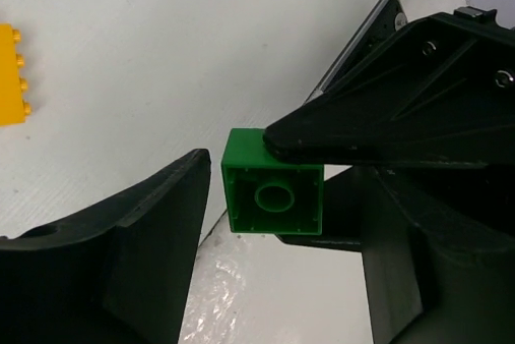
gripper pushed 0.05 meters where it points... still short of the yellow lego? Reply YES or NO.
YES
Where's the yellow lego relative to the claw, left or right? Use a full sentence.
For alignment with the yellow lego, the direction of travel is left.
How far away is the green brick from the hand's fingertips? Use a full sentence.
The straight-line distance between the gripper tips and the green brick is 0.021 meters.
